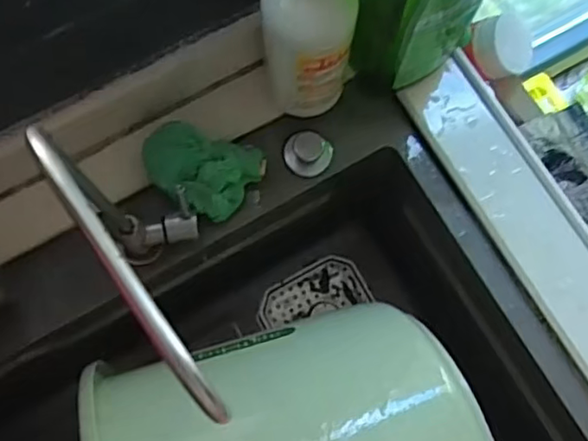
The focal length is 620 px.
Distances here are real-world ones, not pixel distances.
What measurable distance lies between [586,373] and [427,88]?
0.28m

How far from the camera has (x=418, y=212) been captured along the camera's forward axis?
0.59 m

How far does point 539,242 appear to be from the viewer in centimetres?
53.4

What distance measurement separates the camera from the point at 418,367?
0.50 metres

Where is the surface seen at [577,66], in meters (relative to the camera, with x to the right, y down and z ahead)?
(0.633, -0.345, 1.392)

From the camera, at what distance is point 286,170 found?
21.78 inches

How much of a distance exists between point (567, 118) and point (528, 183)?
224 mm

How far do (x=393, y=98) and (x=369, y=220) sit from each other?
0.20 metres

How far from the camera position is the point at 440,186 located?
556 mm

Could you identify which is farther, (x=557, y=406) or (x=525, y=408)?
(x=525, y=408)

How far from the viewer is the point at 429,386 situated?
1.620 feet

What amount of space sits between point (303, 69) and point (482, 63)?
0.913 feet

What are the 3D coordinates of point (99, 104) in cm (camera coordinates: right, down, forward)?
(-15.8, -9.4, 50.3)

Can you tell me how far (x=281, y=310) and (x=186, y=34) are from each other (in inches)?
14.02

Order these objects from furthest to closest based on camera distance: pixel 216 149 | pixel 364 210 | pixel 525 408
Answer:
pixel 364 210 → pixel 525 408 → pixel 216 149

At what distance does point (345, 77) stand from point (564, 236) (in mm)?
236

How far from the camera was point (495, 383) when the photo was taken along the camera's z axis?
0.61m

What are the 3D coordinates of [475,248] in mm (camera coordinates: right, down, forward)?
(158, 25, 544)

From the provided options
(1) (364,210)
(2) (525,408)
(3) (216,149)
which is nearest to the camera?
(3) (216,149)

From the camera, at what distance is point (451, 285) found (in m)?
0.60

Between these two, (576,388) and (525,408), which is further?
(525,408)

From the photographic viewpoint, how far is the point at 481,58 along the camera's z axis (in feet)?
2.17

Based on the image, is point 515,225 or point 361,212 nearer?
point 515,225
